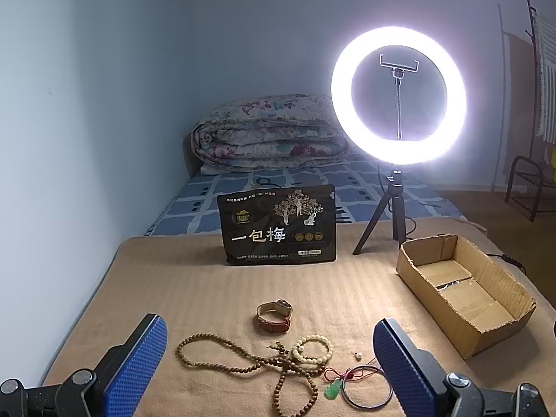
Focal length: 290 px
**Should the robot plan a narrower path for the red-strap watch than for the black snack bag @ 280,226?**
yes

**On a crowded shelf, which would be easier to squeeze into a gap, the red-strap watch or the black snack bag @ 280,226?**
the red-strap watch

